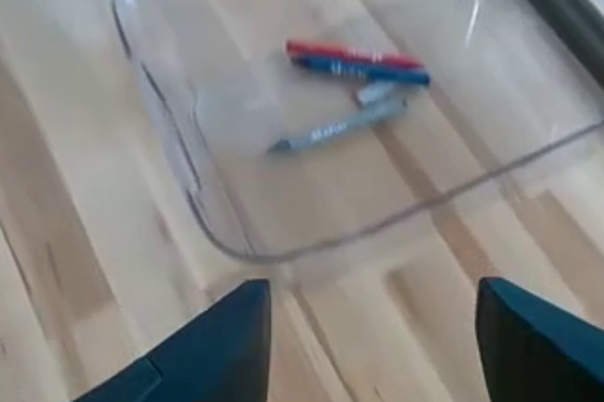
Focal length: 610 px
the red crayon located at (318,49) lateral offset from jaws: Left by 1.5 cm.
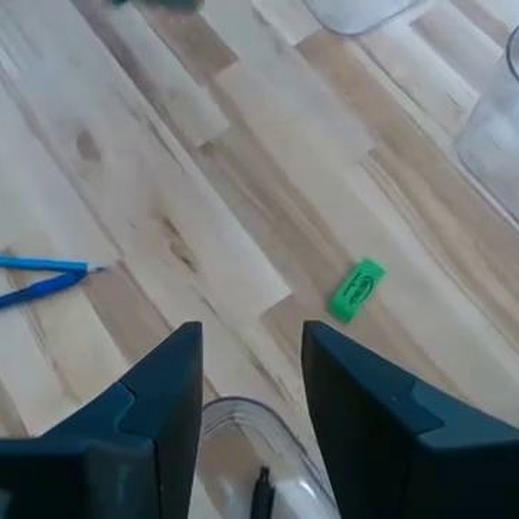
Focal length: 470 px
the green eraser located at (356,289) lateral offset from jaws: Right by 9.3 cm.
